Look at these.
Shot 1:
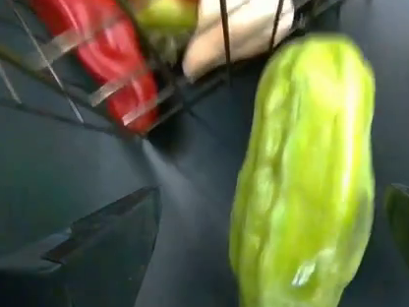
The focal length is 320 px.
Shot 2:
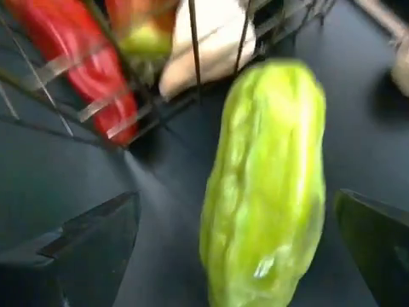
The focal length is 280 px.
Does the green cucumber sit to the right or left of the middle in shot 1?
right
